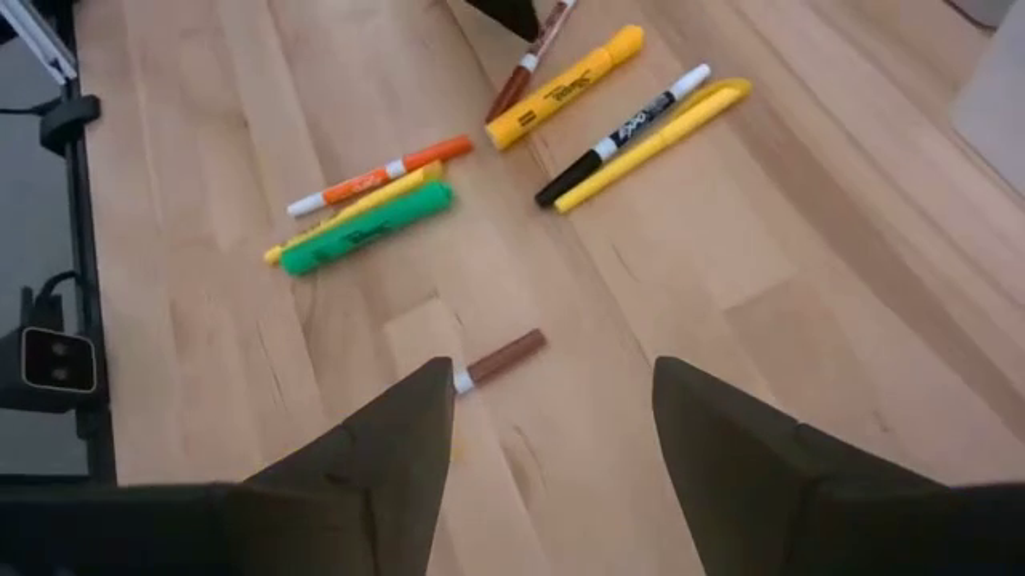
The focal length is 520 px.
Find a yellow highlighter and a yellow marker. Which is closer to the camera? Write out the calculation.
Yellow highlighter: pixel (433, 170), depth ≈ 34.3 cm
Yellow marker: pixel (713, 98), depth ≈ 31.0 cm
Depths: 31.0 < 34.3
Answer: yellow marker
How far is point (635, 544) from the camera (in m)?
0.249
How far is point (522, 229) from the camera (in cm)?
32.1
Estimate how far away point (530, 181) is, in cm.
33.1
